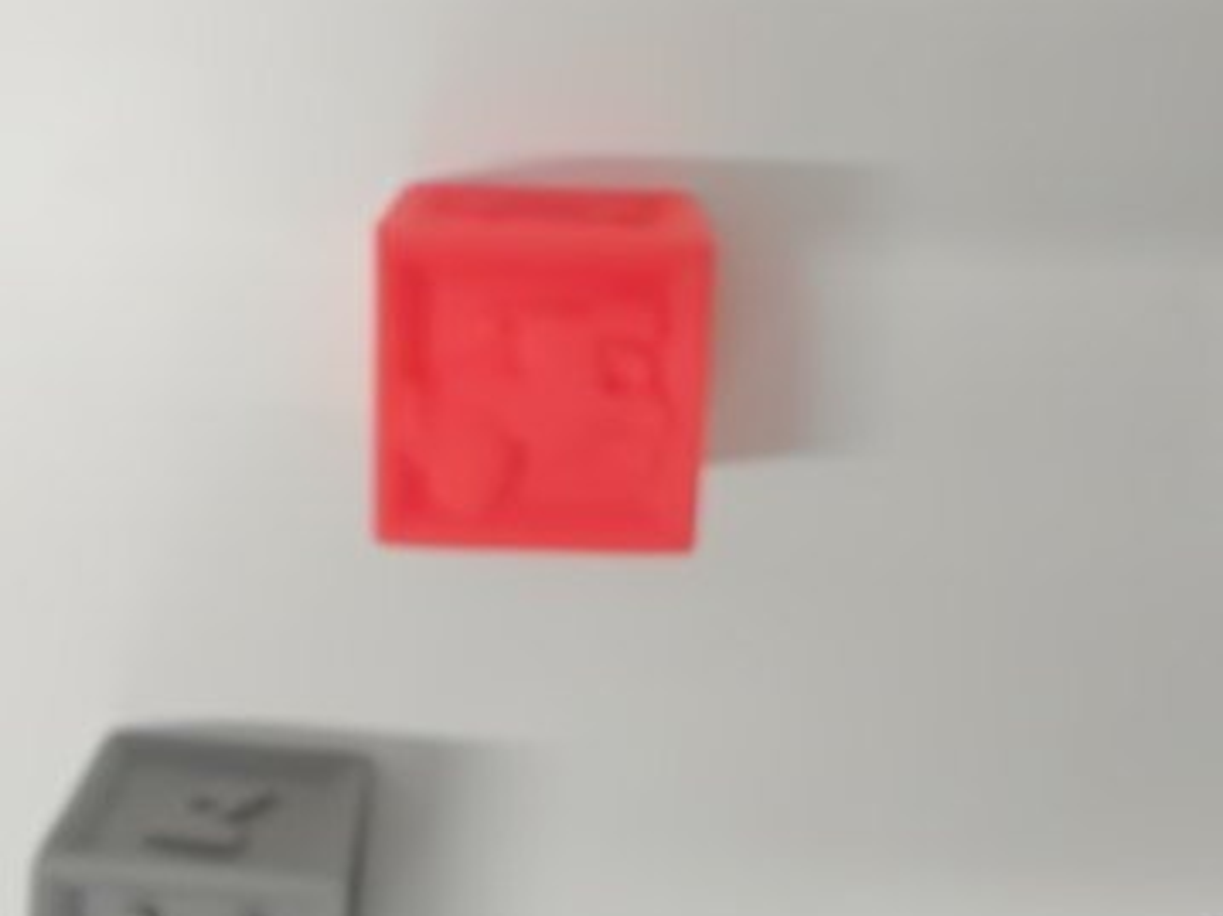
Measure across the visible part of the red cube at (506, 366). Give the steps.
Actual size ≈ 5.3 cm
Edge pixels: (378, 362), (705, 374)
Apparent size = √((705 − 378)² + (374 − 362)²) = 327 px
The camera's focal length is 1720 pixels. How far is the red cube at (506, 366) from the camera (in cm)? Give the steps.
Distance = focal length × actual size / apparent size = 1720 × 5.3 / 327 = 27.9 cm
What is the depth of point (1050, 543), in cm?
33.9
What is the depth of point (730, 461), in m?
0.336
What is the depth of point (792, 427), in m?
0.334
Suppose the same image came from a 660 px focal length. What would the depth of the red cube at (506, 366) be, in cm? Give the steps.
Distance = focal length × actual size / apparent size = 660 × 5.3 / 327 = 10.7 cm
